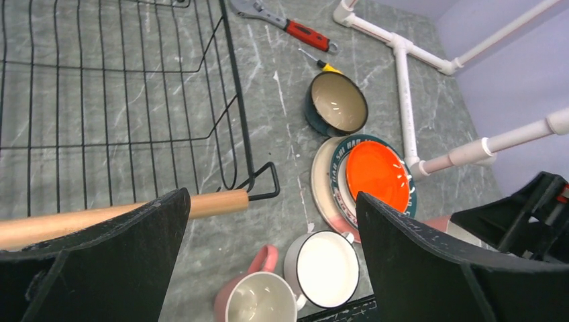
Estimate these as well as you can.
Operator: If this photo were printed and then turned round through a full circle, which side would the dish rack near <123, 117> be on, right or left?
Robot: left
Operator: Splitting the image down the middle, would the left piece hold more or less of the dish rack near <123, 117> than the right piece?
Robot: more
